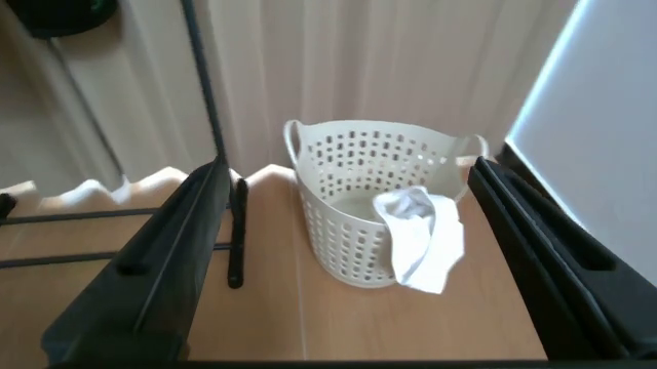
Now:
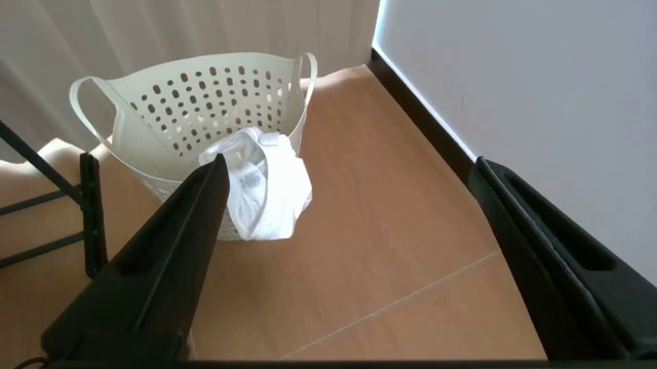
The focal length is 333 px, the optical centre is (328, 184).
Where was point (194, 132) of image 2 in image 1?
[339, 181]
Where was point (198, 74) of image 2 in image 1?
[363, 134]
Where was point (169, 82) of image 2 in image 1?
[339, 136]
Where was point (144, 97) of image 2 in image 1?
[318, 143]
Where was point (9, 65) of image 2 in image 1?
[229, 101]
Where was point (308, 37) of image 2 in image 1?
[449, 122]
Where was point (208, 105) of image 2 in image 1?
[360, 161]
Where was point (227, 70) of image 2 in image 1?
[388, 135]
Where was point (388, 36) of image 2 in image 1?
[525, 134]
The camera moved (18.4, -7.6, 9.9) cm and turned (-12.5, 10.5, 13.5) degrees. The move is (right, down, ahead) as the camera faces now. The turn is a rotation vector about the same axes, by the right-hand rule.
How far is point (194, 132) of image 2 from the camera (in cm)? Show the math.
In image 1: (339, 181)
Lens distortion: small
Without the rotation = (339, 181) rotated by (12.5, -10.5, -13.5) degrees = (268, 112)
Parallax in x = 268 - 194 = 74 px
Pixels from centre = 268 - 328 = -60 px
Depth = (focal length * move right - pixels from centre * move ahead) / parallax = (333 * 18.4 - (-60) * 9.9) / 74 = (6127.2 - (-594)) / 74 = 6721.2 / 74 = 90.8 cm
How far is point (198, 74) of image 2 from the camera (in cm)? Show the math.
In image 1: (363, 134)
Lens distortion: small
Without the rotation = (363, 134) rotated by (12.5, -10.5, -13.5) degrees = (280, 56)
Parallax in x = 280 - 198 = 82 px
Pixels from centre = 280 - 328 = -48 px
Depth = (focal length * move right - pixels from centre * move ahead) / parallax = (333 * 18.4 - (-48) * 9.9) / 82 = (6127.2 - (-475.2)) / 82 = 6602.4 / 82 = 80.5 cm
